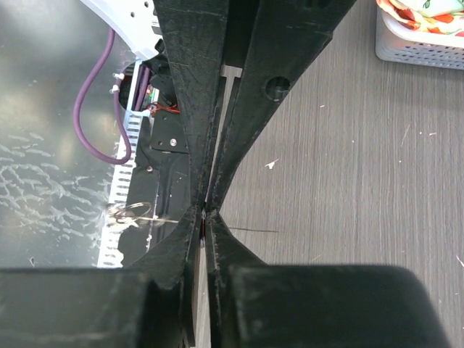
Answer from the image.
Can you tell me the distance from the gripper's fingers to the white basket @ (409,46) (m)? 0.429 meters
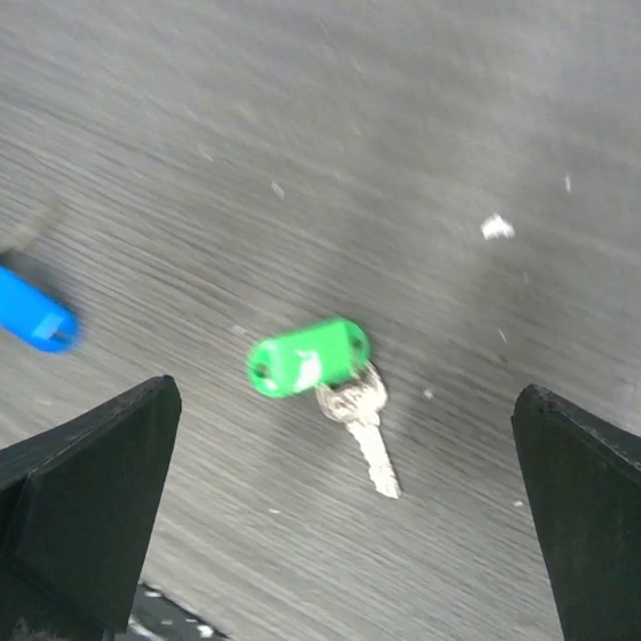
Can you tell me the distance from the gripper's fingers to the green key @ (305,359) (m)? 0.066 meters
